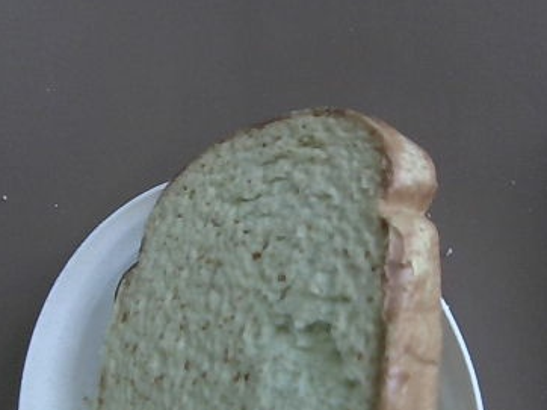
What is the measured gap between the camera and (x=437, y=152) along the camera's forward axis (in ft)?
0.908

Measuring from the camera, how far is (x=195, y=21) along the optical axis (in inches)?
13.19

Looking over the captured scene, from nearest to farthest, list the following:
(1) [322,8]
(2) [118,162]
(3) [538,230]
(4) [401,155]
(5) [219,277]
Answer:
(4) [401,155] < (5) [219,277] < (3) [538,230] < (1) [322,8] < (2) [118,162]

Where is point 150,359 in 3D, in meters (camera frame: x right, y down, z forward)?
(-0.032, 0.040, 0.186)

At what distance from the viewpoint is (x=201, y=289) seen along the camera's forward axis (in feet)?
0.589

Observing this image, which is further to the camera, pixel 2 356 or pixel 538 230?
pixel 2 356

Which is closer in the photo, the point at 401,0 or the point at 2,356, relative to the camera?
the point at 401,0

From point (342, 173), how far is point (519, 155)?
0.421 feet

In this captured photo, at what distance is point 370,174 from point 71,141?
239mm

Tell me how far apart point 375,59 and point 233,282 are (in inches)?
6.06

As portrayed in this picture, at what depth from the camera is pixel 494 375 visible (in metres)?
0.257

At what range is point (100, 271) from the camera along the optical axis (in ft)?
1.041

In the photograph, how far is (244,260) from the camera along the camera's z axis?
0.567ft

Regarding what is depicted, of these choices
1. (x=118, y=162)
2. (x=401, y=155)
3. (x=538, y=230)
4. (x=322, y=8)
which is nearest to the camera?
(x=401, y=155)

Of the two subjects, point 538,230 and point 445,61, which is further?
point 445,61

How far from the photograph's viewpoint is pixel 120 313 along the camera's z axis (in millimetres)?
199

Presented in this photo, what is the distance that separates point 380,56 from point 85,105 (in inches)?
6.12

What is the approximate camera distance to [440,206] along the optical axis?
27.4 centimetres

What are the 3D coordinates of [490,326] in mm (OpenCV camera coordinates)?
(81, 45, 260)

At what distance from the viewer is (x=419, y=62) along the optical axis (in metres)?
0.284

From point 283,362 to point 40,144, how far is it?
252 mm

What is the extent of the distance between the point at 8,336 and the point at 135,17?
17.3 centimetres

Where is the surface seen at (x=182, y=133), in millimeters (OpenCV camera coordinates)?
(-43, -34, 330)
